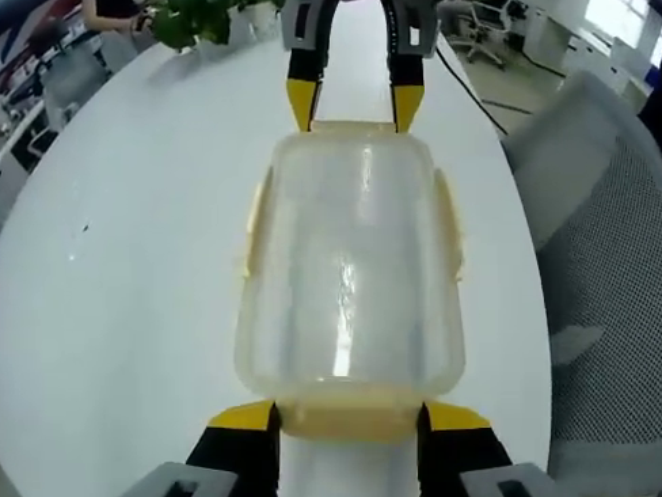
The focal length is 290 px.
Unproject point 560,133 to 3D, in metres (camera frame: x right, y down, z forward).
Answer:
(0.270, -0.147, 0.244)

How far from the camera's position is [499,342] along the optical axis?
20.7cm

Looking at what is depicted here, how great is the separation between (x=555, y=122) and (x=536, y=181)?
0.084 metres

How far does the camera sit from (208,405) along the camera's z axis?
0.666 feet

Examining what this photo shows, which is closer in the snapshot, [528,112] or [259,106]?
[259,106]

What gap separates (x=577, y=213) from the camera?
0.745 feet

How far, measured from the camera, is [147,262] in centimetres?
28.1

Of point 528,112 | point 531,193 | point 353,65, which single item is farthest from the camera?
point 528,112

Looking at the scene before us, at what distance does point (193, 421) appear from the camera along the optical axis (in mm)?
195

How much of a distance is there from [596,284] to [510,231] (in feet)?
0.365

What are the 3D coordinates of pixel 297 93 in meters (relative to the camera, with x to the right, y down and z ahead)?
(-0.025, -0.108, 0.180)

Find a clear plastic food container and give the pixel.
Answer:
(350, 265)

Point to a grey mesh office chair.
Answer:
(628,251)

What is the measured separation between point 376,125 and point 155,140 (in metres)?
0.411

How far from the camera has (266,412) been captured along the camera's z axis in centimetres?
9.3

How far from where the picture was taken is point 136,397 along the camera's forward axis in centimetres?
20.7

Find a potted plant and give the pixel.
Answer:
(208, 0)

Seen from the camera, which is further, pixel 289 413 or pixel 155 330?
pixel 155 330

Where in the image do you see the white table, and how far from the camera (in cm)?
(126, 251), 29.3 cm

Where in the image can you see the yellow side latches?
[252,217]

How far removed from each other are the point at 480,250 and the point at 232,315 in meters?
0.240

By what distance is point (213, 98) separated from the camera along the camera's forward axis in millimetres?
447
